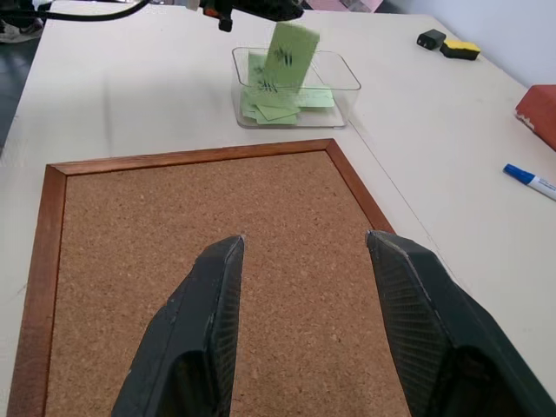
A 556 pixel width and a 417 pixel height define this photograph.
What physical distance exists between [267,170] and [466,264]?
0.209 metres

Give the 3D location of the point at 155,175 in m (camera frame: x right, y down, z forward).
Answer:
(-0.112, -0.033, 0.323)

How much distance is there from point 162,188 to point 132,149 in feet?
0.238

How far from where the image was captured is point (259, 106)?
40.9cm

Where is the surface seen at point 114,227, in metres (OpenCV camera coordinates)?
(-0.129, 0.014, 0.276)

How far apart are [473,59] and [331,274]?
2.096 ft

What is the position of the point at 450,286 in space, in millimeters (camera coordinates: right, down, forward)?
(35, 15, 68)

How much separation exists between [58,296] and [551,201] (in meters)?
0.514

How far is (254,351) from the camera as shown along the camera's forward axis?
22.5cm

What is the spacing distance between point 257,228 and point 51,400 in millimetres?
178

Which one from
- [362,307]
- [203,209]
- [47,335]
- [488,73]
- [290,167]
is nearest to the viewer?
[47,335]

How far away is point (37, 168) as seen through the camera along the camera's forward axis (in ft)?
1.032

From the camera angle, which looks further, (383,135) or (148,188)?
(383,135)

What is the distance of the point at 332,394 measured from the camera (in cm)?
21.4

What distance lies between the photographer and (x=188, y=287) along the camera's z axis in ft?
0.234

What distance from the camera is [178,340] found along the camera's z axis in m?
0.060

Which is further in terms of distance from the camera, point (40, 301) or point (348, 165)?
point (348, 165)

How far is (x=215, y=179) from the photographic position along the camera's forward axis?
0.330m

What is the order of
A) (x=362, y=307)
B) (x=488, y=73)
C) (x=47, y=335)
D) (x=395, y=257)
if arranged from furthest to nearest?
(x=488, y=73)
(x=362, y=307)
(x=47, y=335)
(x=395, y=257)

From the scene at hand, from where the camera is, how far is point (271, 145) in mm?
375

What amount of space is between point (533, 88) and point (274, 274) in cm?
50.9

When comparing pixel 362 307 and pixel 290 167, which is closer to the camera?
pixel 362 307

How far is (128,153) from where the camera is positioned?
0.345 metres
